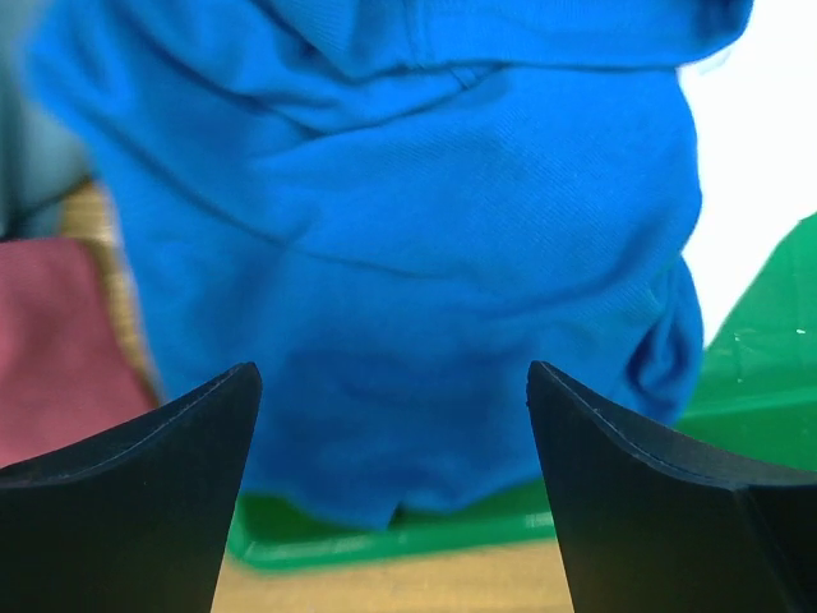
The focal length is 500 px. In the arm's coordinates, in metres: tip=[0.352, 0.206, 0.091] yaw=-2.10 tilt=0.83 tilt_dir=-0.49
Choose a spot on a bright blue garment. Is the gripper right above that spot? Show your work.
Bright blue garment: at (392, 203)
Where the gripper would land: (398, 360)
Gap right in the picture ~ -0.001 m
Gap up in the picture ~ 0.056 m
Picture right, in the arm's axes = (cos(yaw), sin(yaw)) = (cos(-2.10), sin(-2.10)) = (-0.505, -0.863)
Picture up, in the arm's axes = (-sin(yaw), cos(yaw)) = (0.863, -0.505)
Move = gap right * picture right + gap up * picture up = -0.001 * (-0.505, -0.863) + 0.056 * (0.863, -0.505) = (0.049, -0.027) m
Goal = tip + move = (0.352, 0.206) + (0.049, -0.027) = (0.401, 0.179) m
Distance to move = sqrt(0.049**2 + (-0.027)**2) = 0.056 m
Lined up (within 0.02 m)? 0.056 >= 0.02, so no
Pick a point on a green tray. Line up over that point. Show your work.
Green tray: at (753, 408)
Where the gripper would land: (398, 360)
Gap right in the picture ~ 0.153 m
Gap up in the picture ~ -0.028 m
Picture right, in the arm's axes = (cos(yaw), sin(yaw)) = (cos(-2.10), sin(-2.10)) = (-0.505, -0.863)
Picture up, in the arm's axes = (-sin(yaw), cos(yaw)) = (0.863, -0.505)
Move = gap right * picture right + gap up * picture up = 0.153 * (-0.505, -0.863) + (-0.028) * (0.863, -0.505) = (-0.101, -0.118) m
Goal = tip + move = (0.352, 0.206) + (-0.101, -0.118) = (0.251, 0.088) m
Distance to move = sqrt((-0.101)**2 + (-0.118)**2) = 0.155 m
Lined up before the move (within 0.02 m)? 0.155 >= 0.02, so no
